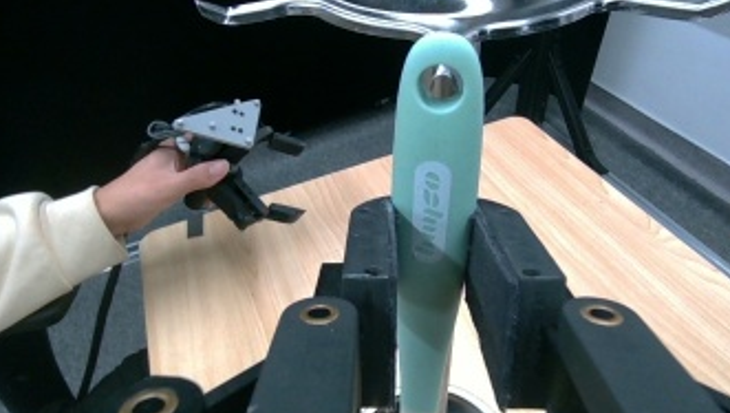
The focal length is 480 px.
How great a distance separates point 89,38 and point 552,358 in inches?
55.80

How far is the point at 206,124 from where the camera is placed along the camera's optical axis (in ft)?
1.556

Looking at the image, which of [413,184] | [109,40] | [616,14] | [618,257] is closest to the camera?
[413,184]

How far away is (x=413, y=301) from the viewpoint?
0.117 metres

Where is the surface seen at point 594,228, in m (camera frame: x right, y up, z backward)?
(0.281, -0.027, -0.571)

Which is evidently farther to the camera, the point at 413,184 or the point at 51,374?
the point at 51,374

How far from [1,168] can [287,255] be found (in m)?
1.127

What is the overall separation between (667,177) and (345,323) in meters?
1.722

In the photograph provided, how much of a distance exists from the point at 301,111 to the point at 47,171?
761mm

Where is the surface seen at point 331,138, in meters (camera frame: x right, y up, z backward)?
(-0.120, 0.254, -1.791)

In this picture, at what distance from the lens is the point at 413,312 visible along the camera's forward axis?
120 mm

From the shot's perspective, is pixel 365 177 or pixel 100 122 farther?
pixel 100 122

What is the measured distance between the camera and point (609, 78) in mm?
1677

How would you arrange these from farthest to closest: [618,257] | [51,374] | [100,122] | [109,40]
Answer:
[100,122]
[109,40]
[51,374]
[618,257]

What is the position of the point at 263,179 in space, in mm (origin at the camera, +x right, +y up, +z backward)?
(-338, 89, -1633)

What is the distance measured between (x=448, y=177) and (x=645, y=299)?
497mm

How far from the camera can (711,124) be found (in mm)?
1378

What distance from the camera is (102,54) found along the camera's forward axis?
1.255 meters

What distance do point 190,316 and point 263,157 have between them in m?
1.241

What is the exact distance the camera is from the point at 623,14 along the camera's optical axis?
153.1 centimetres

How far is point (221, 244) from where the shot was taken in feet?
2.001

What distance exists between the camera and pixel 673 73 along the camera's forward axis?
4.719ft

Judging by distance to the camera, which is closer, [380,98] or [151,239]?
[151,239]
